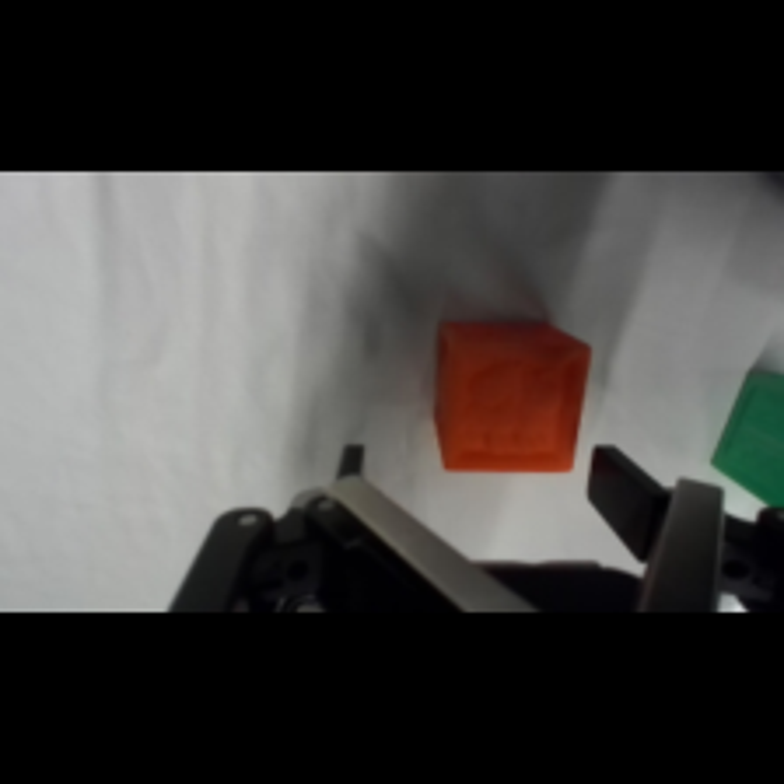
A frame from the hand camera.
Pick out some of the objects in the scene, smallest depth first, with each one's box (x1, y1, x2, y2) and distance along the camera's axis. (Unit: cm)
1. red cube: [434, 322, 592, 472]; 17.2 cm
2. green cube: [714, 371, 784, 508]; 21.1 cm

